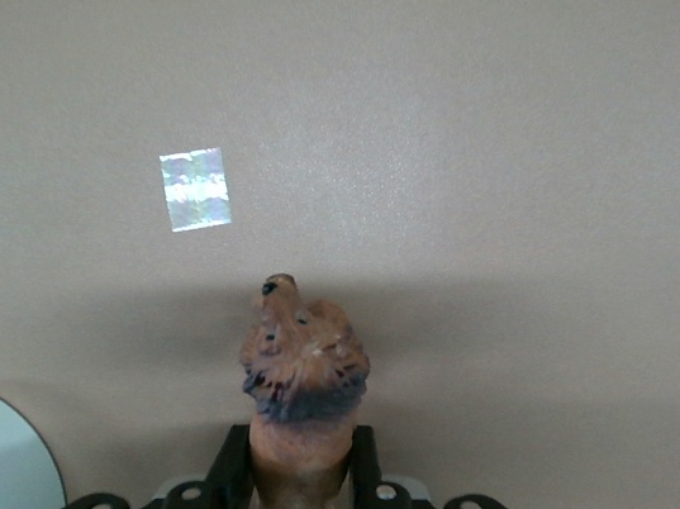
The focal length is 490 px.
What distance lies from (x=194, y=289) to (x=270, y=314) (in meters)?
0.080

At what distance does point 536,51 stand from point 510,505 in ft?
0.604

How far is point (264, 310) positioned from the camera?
0.401 ft

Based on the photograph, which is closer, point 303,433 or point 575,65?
point 303,433

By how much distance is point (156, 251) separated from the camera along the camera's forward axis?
0.189 meters

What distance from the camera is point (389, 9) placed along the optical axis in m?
0.192

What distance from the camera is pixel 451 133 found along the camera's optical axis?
19.5 centimetres

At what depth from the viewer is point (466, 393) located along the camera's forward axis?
198mm

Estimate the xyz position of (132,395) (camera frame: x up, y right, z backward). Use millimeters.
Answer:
(-56, -82, -190)

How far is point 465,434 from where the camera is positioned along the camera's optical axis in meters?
0.198

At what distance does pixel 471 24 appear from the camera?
194mm

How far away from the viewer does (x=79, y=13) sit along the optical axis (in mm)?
185

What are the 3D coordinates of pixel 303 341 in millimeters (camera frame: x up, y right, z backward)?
(-21, -9, -116)

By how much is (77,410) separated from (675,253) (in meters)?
0.249

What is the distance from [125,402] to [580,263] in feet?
0.623

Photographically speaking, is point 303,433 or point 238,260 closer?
point 303,433

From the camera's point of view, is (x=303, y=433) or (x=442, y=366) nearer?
(x=303, y=433)

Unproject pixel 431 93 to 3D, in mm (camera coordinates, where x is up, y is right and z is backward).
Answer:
(63, 35, -194)

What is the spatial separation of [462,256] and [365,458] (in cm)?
9.2

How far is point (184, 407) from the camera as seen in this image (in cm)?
19.1

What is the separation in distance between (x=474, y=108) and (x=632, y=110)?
0.211 feet
